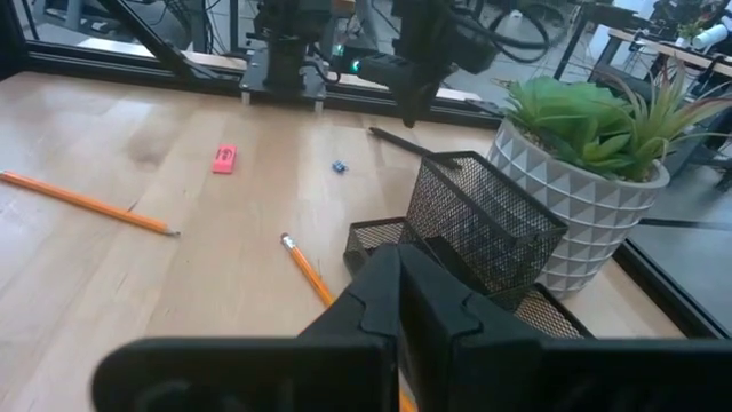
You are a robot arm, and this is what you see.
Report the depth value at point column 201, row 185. Close to 36.6 centimeters.
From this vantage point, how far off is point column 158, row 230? That's 30.4 centimeters.
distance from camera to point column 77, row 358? Roughly 21.3 centimeters.
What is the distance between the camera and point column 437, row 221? Somewhere near 29.0 centimeters.
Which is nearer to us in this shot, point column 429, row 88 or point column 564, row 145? Point column 564, row 145 is in front.
